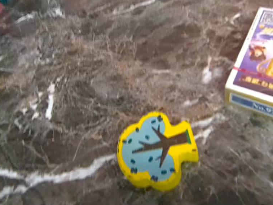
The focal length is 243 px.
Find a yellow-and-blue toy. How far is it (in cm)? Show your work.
Pixel: (156, 156)
Endpoints: (130, 182), (181, 122)
Size in pixels = sqrt((181 - 130)^2 + (182 - 122)^2) = 79 px
Physical size: about 5.1 cm
Distance = focal length * physical size / size in pixels = 243 * 5.1 / 79 = 15.7 cm
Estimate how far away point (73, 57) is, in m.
0.263
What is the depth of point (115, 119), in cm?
20.3
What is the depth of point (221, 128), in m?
0.179
